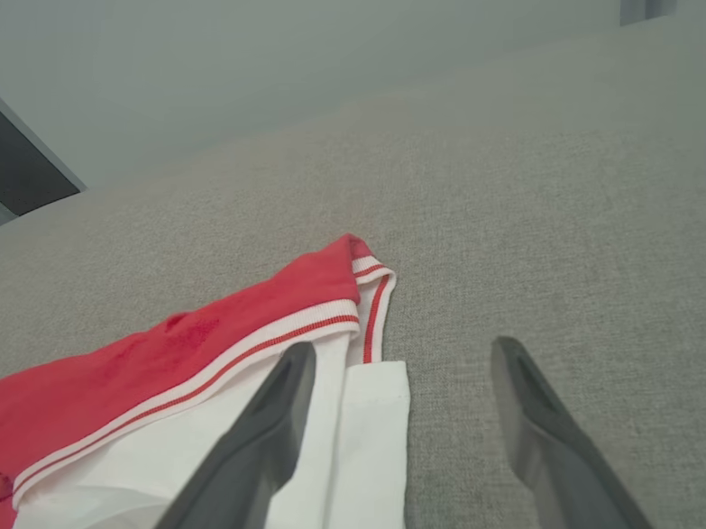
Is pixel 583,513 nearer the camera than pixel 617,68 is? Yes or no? yes
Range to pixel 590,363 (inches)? approximately 5.9 inches
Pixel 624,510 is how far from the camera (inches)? approximately 2.3 inches
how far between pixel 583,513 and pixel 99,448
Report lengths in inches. approximately 8.2 inches
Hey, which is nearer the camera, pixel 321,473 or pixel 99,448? pixel 321,473
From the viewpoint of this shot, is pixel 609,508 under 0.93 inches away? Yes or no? no
